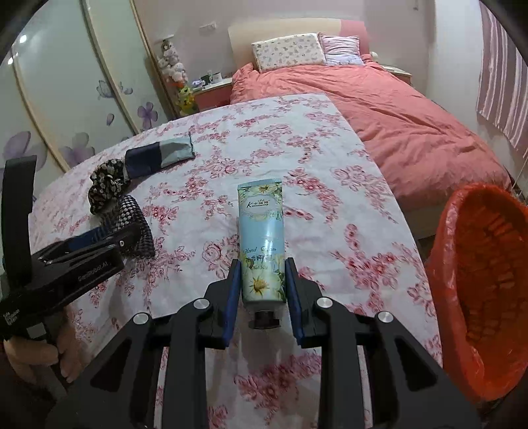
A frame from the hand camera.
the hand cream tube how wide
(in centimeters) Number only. 2.6
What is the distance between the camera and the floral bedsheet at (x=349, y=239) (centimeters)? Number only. 14.6
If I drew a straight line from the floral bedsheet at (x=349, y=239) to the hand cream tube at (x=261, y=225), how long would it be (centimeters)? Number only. 7.2
